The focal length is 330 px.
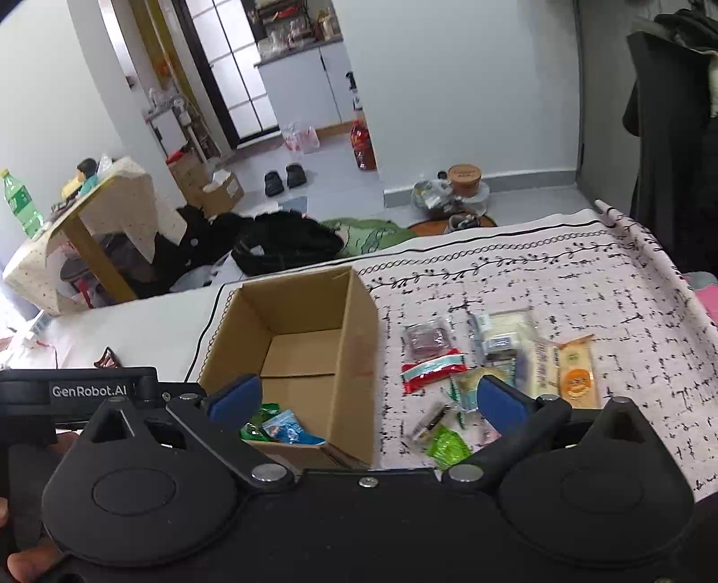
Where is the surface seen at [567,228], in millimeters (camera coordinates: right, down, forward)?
(290, -97, 426)

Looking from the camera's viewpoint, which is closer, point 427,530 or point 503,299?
point 427,530

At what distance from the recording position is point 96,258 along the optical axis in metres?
0.800

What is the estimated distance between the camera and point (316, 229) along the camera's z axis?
1.211 m

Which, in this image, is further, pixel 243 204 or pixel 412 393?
pixel 243 204

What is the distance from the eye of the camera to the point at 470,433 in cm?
29.2

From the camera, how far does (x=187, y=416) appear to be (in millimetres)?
72

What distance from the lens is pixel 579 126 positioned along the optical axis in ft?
3.578

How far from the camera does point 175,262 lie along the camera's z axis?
129.6 centimetres

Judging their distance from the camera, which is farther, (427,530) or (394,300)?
(394,300)

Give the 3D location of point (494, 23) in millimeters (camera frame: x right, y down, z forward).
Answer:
(451, -989, 852)

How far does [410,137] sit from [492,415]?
4.355ft

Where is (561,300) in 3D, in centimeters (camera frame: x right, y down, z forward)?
(22.7, 0.7, 35.2)

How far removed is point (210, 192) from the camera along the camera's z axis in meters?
1.719

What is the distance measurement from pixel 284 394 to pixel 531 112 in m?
1.354

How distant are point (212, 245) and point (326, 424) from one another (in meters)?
1.315

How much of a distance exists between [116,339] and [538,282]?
761 mm

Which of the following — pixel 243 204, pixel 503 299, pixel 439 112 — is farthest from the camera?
pixel 243 204

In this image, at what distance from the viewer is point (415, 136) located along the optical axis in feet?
4.065

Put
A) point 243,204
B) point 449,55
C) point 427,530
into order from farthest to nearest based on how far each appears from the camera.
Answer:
point 243,204
point 449,55
point 427,530

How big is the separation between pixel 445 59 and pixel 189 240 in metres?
1.299

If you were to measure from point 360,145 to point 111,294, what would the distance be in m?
1.348

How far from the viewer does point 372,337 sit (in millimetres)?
353
